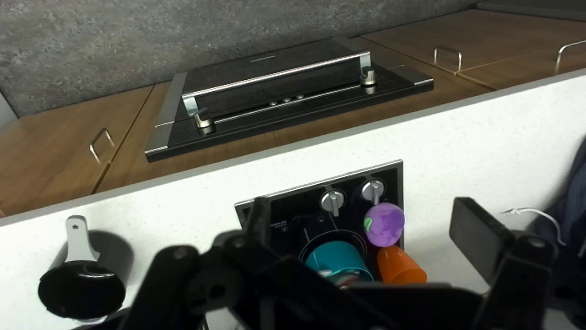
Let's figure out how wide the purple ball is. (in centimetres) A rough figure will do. 7 centimeters.
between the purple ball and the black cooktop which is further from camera The black cooktop.
